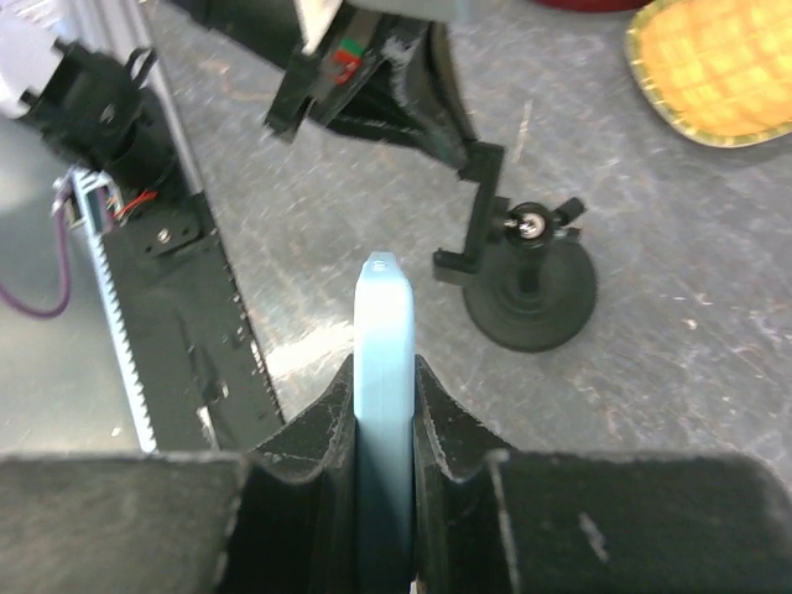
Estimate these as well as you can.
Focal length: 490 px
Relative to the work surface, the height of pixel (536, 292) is 1.6 cm.
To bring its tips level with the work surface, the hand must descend 27.5 cm.
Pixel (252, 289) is 0.0 cm above the work surface.
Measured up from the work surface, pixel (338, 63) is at 29.6 cm.
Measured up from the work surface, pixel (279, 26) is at 28.7 cm.
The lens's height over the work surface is 42.3 cm.
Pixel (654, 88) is 3.4 cm above the work surface.
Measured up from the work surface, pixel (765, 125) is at 2.8 cm.
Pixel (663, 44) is 1.9 cm above the work surface.
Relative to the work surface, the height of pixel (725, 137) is 3.6 cm.
